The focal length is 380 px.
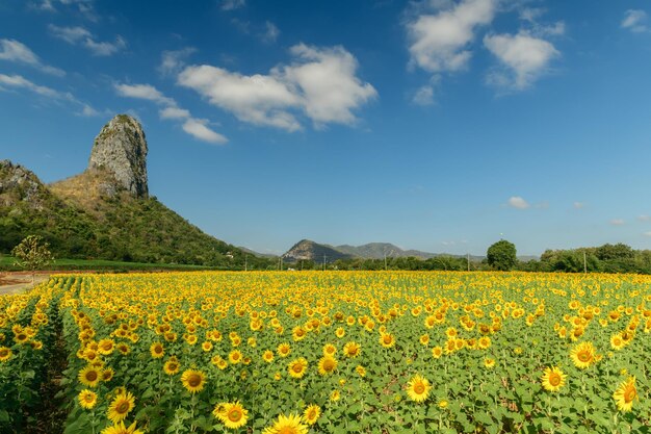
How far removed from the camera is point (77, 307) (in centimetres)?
1329

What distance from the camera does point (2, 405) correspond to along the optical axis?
5414 mm

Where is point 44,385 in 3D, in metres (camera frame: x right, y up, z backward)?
(-6.63, -3.97, -8.95)

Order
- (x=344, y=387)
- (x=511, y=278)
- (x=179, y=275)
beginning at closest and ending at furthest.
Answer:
(x=344, y=387), (x=511, y=278), (x=179, y=275)

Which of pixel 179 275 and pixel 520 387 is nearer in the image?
pixel 520 387

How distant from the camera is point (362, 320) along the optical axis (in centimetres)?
841

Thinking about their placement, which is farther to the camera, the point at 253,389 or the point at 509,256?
the point at 509,256

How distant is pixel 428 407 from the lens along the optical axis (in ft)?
18.1

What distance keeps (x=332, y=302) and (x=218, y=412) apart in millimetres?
10176

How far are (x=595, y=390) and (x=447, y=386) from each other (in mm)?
2182

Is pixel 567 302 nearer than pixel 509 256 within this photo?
Yes

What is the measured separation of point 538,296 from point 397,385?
1370 cm

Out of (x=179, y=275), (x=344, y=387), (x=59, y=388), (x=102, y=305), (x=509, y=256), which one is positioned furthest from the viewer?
(x=509, y=256)

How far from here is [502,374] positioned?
6.54 m

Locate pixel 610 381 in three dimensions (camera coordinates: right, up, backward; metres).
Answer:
(4.17, -2.40, -5.54)

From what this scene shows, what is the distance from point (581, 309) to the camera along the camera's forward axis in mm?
9898

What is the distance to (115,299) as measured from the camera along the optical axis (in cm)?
1333

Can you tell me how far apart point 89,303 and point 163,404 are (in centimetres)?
978

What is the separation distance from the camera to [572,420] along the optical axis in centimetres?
468

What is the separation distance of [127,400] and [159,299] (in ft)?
37.9

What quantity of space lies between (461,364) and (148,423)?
4.85m

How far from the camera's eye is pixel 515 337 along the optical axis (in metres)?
8.92

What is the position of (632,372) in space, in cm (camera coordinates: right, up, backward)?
(480, -242, -594)
